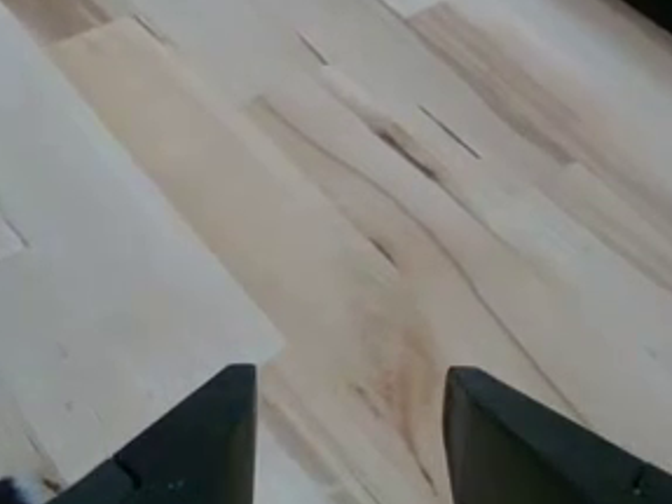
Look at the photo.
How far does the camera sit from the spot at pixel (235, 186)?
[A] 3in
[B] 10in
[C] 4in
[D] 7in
B
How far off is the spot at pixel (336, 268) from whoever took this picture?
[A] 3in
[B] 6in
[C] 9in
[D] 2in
C
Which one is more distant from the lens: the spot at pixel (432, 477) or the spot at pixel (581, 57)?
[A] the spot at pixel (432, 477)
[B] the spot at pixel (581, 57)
B
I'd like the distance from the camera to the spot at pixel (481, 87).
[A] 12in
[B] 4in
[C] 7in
A
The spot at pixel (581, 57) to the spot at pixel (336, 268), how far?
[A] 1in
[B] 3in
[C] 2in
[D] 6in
D
